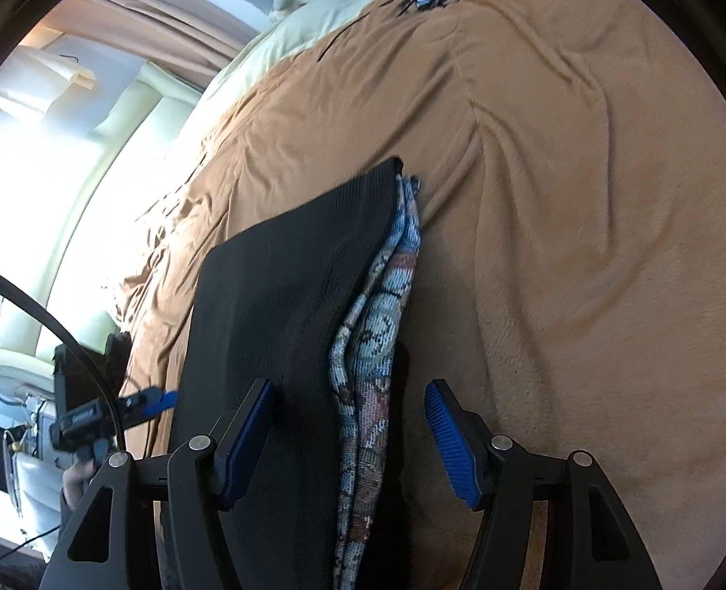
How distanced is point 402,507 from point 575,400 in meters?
0.084

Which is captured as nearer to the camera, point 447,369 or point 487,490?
point 487,490

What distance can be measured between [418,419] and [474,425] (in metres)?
0.048

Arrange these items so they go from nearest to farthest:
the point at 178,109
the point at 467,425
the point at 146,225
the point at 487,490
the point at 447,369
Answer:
the point at 487,490, the point at 467,425, the point at 447,369, the point at 146,225, the point at 178,109

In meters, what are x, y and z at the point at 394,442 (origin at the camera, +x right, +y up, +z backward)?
(0.014, -0.065, -0.126)

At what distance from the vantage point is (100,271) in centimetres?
93.1

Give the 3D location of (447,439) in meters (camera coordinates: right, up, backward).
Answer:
(0.027, -0.045, -0.089)

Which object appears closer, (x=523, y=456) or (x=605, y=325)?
(x=523, y=456)

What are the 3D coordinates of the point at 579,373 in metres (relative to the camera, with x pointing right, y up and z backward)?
(0.084, -0.029, -0.095)

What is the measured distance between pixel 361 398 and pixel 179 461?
0.070 meters

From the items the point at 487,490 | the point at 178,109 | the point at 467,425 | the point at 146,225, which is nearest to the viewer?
the point at 487,490

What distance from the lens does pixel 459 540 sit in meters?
0.091

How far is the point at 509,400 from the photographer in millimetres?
109

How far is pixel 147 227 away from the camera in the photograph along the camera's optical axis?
2.441 feet

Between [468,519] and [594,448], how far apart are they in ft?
0.182

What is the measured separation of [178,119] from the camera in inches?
42.96

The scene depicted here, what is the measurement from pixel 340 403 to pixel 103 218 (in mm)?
1386

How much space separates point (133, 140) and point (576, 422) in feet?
5.200

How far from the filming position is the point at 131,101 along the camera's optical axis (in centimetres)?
90.8

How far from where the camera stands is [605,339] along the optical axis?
93 mm

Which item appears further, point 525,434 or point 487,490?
point 525,434

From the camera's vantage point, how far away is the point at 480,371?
4.83 inches

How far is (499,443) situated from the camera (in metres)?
0.073
